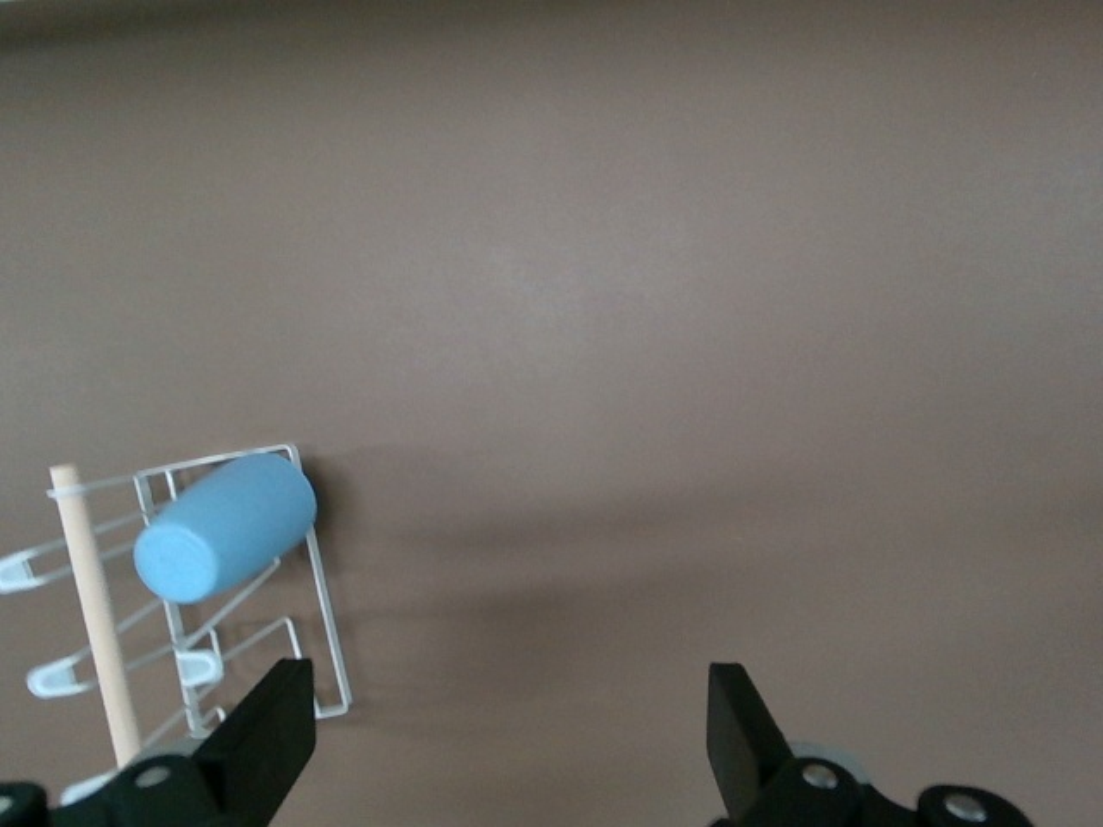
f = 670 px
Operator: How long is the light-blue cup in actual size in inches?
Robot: 5.4
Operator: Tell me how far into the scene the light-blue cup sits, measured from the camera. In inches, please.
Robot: 17.6
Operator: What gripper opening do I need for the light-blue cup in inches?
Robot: 2.8
